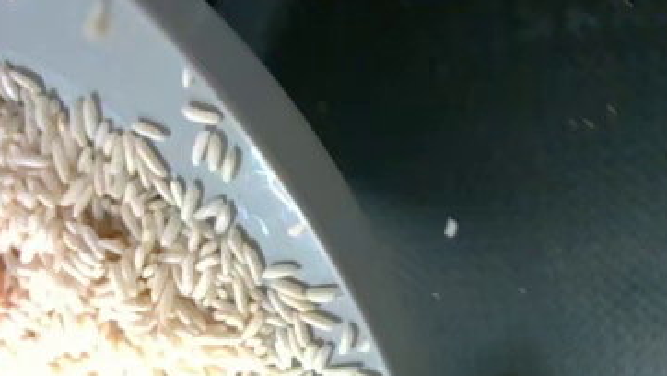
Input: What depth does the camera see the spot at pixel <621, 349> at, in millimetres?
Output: 207 millimetres
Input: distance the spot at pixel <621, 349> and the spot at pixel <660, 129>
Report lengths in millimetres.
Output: 84 millimetres
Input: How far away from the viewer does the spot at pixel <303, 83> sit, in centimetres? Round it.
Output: 22 centimetres
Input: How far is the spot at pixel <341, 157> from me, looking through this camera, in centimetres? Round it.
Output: 22 centimetres
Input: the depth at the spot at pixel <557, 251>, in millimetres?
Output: 205 millimetres
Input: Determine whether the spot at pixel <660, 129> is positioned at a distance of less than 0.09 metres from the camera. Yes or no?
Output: No
